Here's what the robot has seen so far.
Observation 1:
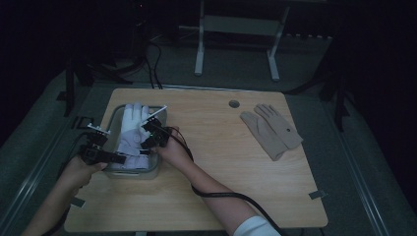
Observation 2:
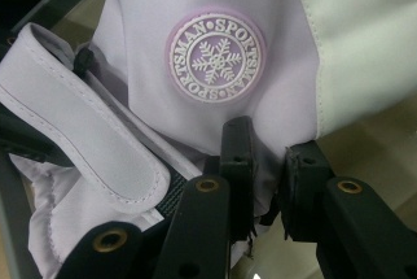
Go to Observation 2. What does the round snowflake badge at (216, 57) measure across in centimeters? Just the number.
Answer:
2.6
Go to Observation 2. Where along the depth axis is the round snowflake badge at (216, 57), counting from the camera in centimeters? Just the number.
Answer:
7.9
